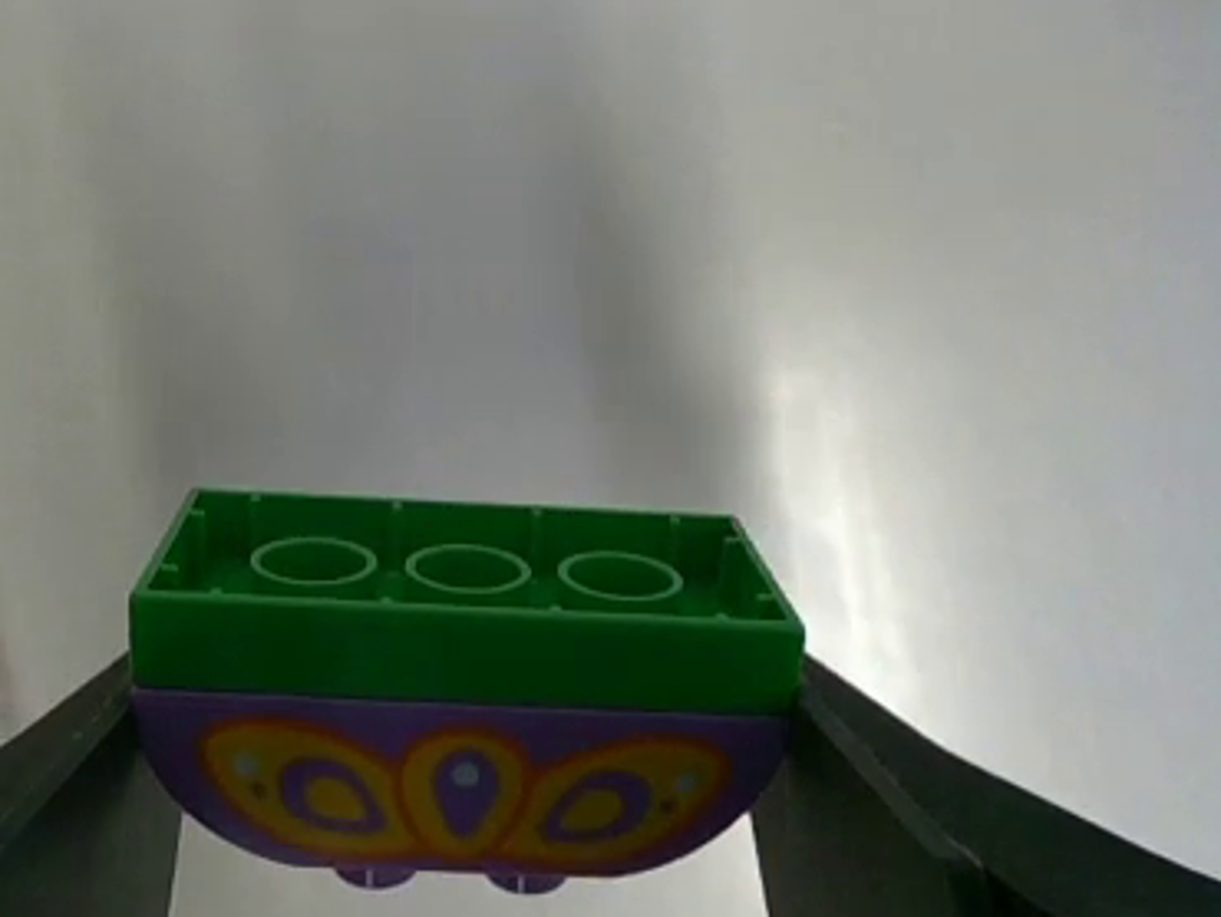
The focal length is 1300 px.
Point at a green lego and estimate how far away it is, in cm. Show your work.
Pixel: (361, 598)
Endpoints: (137, 587), (797, 619)
Apparent size = sqrt((797 - 137)^2 + (619 - 587)^2) = 661 px
Real size ≈ 6.2 cm
Distance from the camera = focal length * real size / apparent size = 1300 * 6.2 / 661 = 12.2 cm
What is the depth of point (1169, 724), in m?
0.260
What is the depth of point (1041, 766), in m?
0.263
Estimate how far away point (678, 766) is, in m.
0.124
